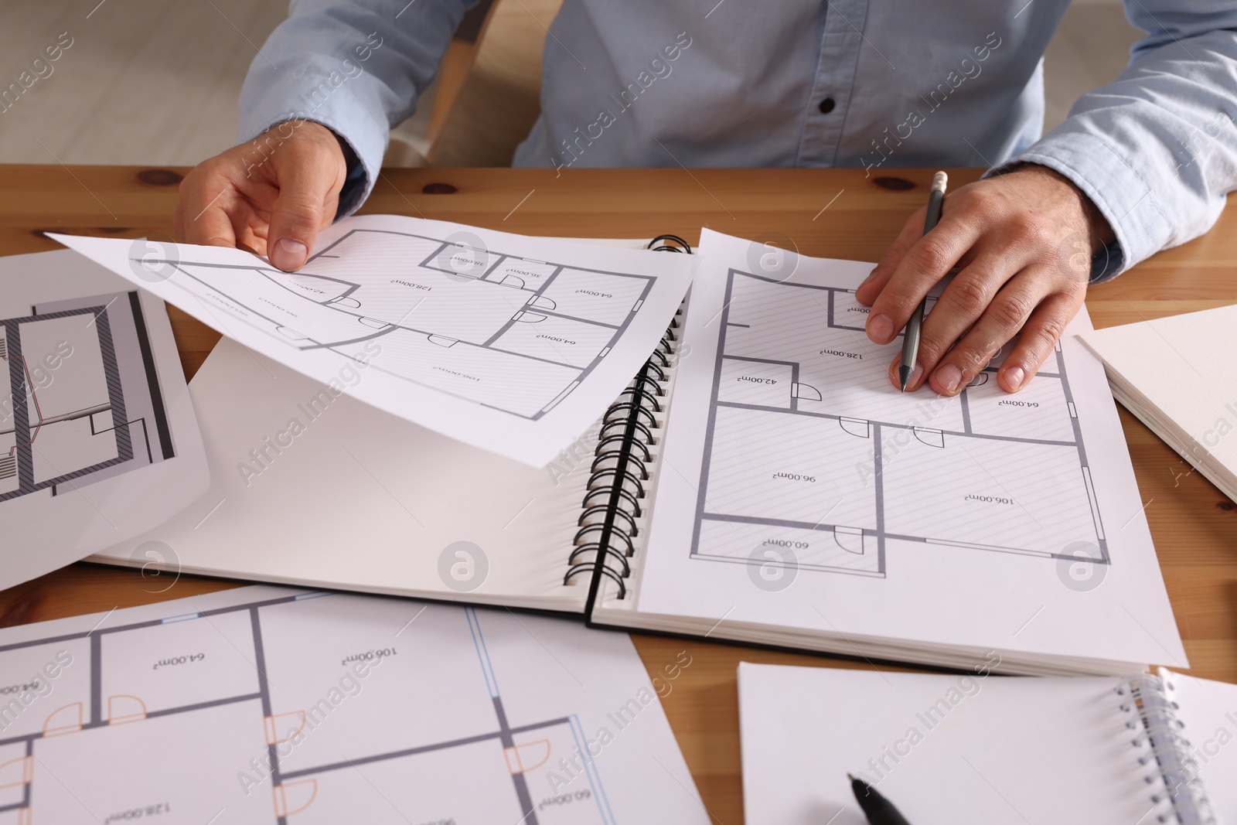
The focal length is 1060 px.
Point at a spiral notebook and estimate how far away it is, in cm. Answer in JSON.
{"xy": [724, 497], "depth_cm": 42.8}
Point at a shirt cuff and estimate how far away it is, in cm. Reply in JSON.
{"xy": [1105, 196], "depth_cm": 54.2}
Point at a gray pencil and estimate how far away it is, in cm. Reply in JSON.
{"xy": [923, 305], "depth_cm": 50.4}
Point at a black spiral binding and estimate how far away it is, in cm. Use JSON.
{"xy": [622, 461], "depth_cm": 43.7}
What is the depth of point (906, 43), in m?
0.643
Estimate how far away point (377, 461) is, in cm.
45.1
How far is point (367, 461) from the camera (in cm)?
45.1
